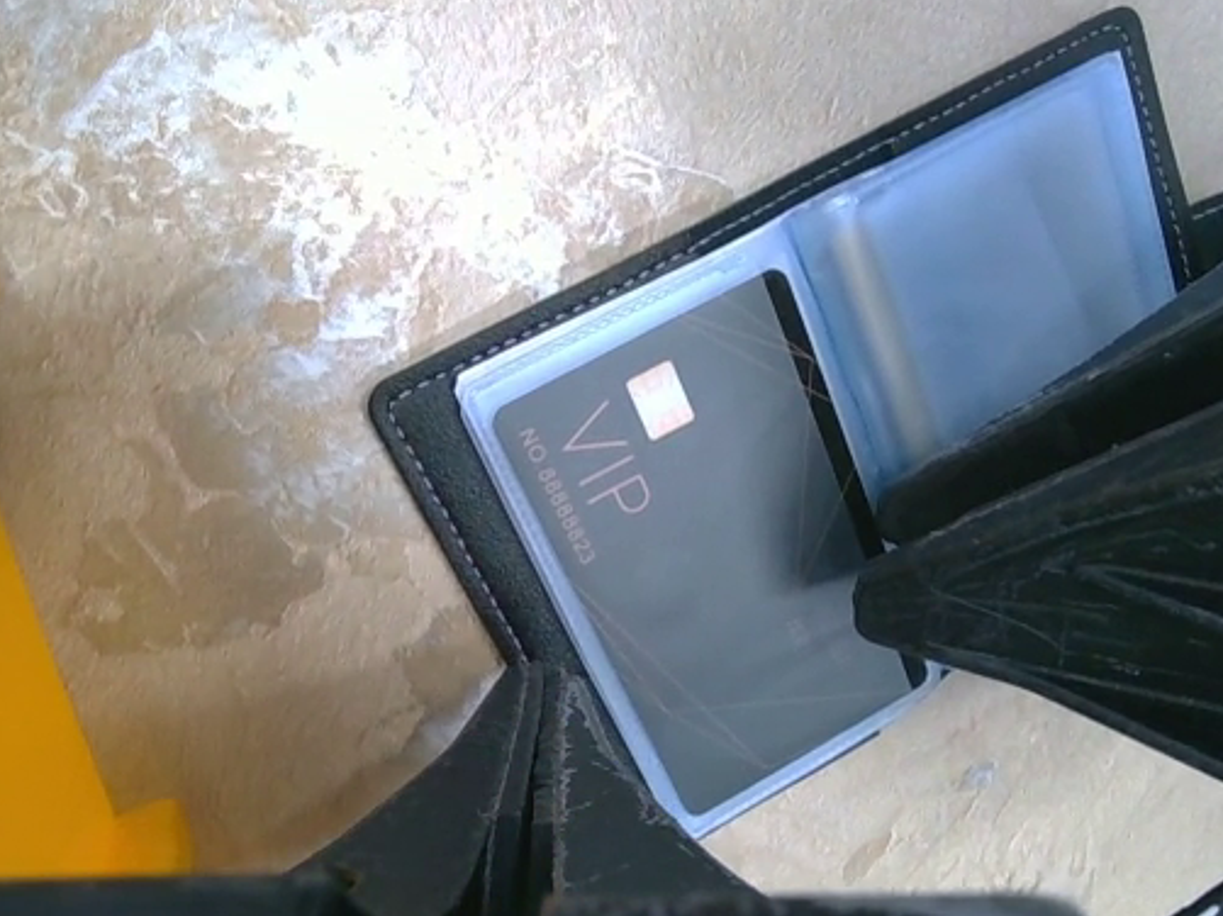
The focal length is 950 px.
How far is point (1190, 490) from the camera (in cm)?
11.3
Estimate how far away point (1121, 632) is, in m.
0.131
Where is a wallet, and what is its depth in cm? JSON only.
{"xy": [965, 252], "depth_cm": 16.7}
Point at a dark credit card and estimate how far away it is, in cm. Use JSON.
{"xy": [685, 471], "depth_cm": 15.9}
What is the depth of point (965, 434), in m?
0.174
